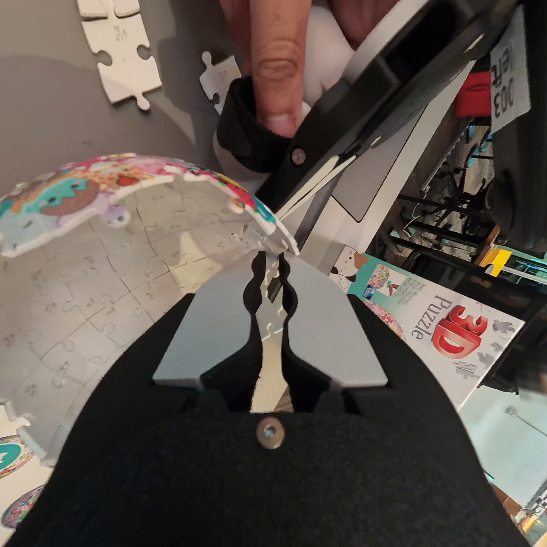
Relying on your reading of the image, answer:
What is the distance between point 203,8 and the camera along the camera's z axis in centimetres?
12.1

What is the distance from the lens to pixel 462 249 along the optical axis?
266.3 centimetres

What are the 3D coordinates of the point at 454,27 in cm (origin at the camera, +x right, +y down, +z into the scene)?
(5.1, -7.0, 6.5)

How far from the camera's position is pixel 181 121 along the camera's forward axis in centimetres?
13.8

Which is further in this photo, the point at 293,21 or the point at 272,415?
the point at 293,21

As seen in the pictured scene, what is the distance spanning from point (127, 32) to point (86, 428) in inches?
6.26

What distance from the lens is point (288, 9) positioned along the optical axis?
7.9 centimetres

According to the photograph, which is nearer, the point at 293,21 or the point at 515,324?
the point at 293,21

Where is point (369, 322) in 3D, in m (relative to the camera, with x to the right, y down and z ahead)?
(0.034, 0.017, 0.082)

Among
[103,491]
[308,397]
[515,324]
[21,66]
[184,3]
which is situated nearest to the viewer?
[103,491]

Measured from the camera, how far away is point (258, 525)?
0.038 metres

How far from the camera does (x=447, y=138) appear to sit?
1.984 m

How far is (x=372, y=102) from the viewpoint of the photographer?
0.246 ft

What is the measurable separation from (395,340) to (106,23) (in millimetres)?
177

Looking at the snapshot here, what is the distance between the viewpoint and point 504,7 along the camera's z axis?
0.220 feet

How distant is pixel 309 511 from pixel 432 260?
162.9 centimetres

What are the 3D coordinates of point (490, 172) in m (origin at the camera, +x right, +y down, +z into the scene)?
(2.961, -1.374, 3.138)

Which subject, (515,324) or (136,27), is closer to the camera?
(136,27)

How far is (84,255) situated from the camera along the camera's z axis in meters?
0.105

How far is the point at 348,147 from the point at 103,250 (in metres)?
0.125

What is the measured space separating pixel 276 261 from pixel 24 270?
10.0cm

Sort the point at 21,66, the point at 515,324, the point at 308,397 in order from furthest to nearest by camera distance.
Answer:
the point at 515,324 → the point at 21,66 → the point at 308,397

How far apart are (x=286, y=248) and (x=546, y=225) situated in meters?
0.098
